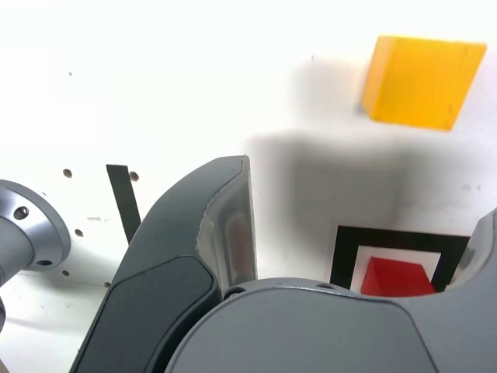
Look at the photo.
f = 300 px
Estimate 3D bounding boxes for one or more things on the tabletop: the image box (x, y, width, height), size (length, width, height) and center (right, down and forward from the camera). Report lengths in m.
- yellow block: [362, 36, 124, 94]; [0.042, 0.039, 0.040]; [0.087, -0.058, 0.163] m

